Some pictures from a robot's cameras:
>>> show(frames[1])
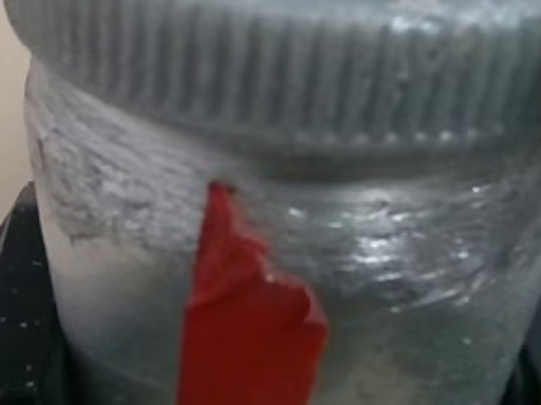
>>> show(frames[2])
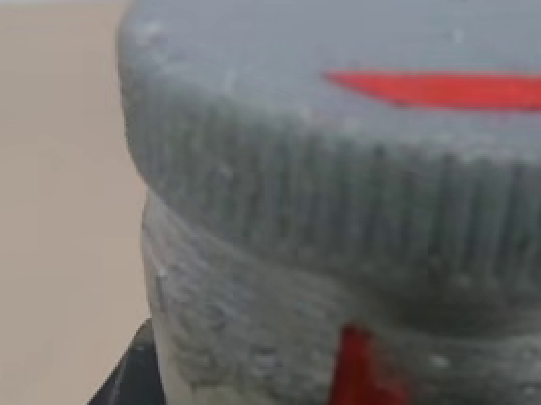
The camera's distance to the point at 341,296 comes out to 5.3 centimeters.
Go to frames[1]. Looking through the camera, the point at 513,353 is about 6.5 centimeters away.
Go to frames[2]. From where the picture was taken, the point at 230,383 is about 5.6 centimeters away.
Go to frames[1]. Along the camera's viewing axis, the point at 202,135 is 5.1 centimeters out.
